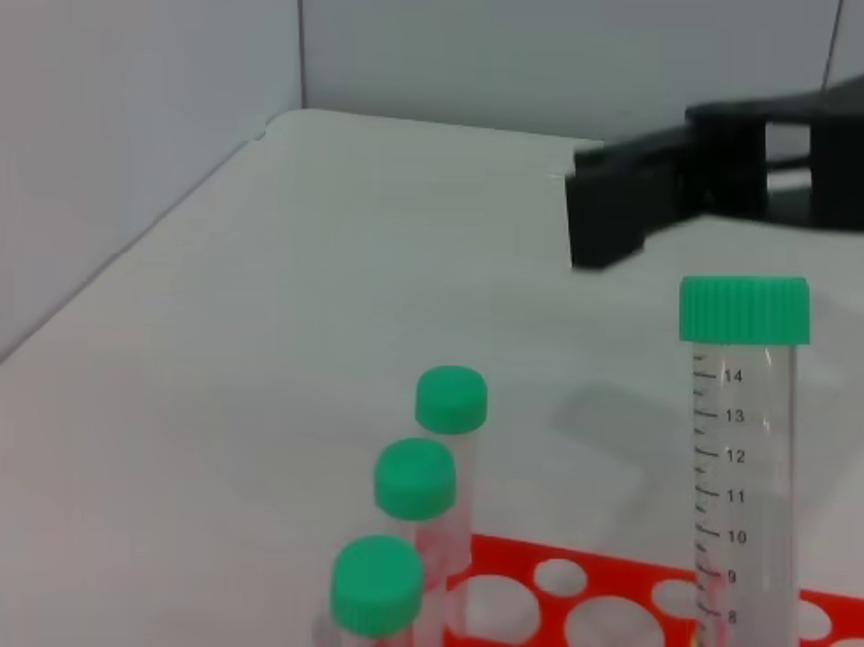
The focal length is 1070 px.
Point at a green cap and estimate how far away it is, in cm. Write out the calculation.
Pixel: (379, 572)
Edge pixels: (331, 587), (421, 587)
Apparent size = 421 − 331 = 90 px
Real size ≈ 2.0 cm
Depth = focal length × real size ÷ apparent size = 1070 × 2.0 ÷ 90 = 23.8 cm
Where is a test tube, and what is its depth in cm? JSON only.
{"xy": [414, 472], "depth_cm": 26.9}
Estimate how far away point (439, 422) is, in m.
0.297
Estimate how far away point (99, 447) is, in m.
0.449
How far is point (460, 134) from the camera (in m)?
0.780
